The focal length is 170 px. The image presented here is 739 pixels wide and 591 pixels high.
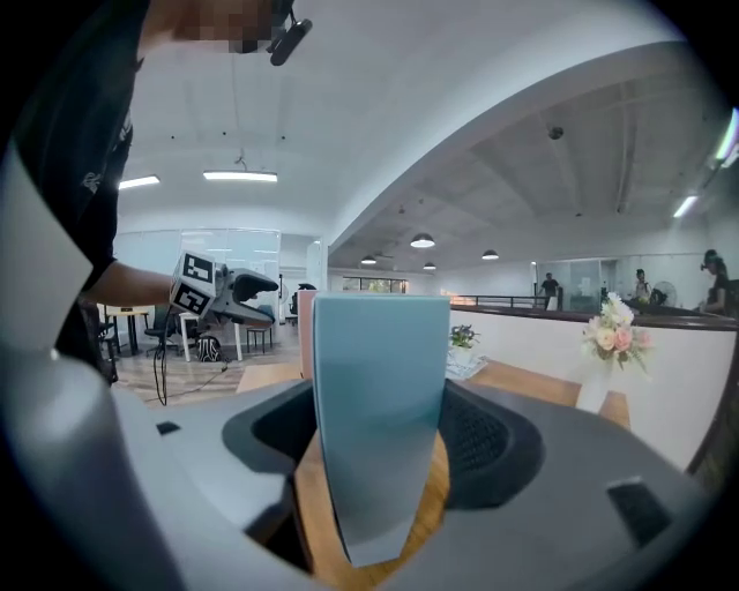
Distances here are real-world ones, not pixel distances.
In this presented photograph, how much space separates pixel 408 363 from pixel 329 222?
13.459 feet

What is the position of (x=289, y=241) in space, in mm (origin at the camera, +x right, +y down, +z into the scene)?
(-2166, -1264, 3888)

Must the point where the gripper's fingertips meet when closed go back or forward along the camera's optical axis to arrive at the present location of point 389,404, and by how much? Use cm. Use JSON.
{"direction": "back", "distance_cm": 3.6}

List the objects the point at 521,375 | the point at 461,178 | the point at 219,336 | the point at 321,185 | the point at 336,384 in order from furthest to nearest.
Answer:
the point at 321,185 → the point at 461,178 → the point at 219,336 → the point at 521,375 → the point at 336,384

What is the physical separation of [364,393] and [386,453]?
0.042 metres

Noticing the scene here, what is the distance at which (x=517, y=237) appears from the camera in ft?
14.353

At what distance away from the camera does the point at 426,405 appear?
2.97 inches

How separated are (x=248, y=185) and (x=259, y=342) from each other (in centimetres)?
322.8

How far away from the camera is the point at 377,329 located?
0.221ft

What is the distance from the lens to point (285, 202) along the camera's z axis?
10.562 ft

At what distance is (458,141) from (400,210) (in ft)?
11.484

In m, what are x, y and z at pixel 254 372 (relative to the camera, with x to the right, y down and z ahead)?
(-0.482, 0.309, 0.562)

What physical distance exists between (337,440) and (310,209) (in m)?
4.159

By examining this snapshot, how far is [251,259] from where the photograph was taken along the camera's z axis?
9.988 feet

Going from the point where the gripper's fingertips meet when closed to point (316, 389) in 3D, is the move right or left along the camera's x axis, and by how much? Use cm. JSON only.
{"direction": "left", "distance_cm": 1.8}

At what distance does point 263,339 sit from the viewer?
114.38 inches

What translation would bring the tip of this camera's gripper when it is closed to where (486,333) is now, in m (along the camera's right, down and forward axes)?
(0.525, 0.136, 0.631)

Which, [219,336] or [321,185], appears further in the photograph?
[321,185]

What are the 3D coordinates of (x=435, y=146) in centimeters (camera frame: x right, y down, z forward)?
(42.4, -108.0, 101.0)

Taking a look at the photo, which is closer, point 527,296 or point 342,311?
point 342,311

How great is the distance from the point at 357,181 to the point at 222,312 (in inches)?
110.07

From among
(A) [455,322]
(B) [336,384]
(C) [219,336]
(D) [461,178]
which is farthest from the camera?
(D) [461,178]

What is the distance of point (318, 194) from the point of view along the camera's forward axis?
3461mm

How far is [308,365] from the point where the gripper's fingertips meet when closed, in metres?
0.370

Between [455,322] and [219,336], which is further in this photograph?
[219,336]

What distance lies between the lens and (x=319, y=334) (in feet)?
0.204

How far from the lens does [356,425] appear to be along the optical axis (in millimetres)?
68
